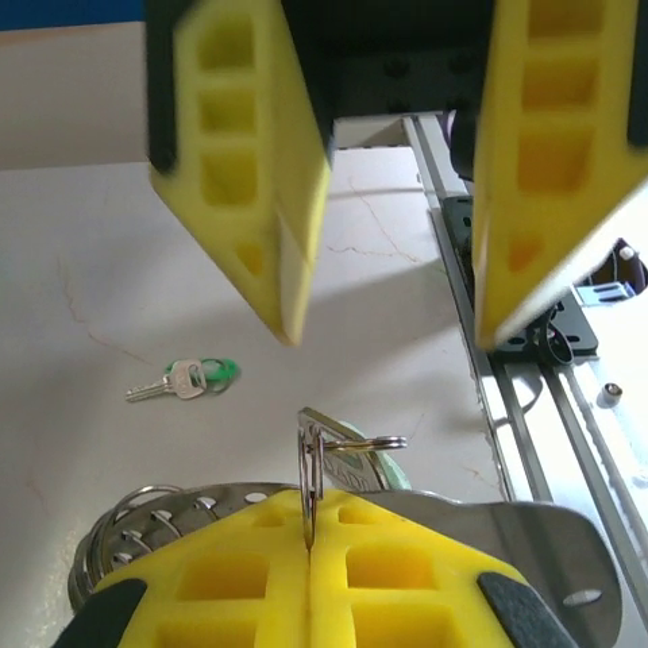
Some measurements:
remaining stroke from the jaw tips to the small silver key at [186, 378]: 22.4 centimeters
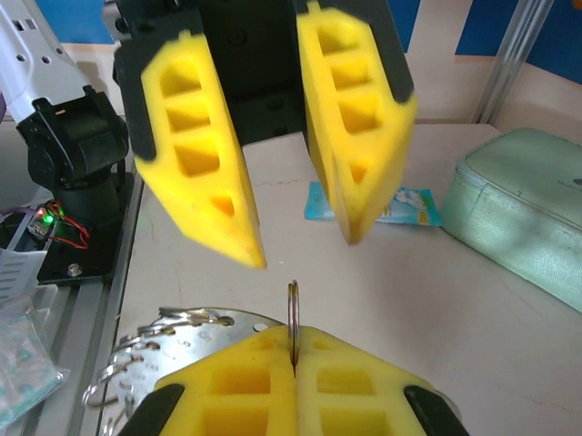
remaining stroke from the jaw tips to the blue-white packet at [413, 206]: 36.5 centimeters
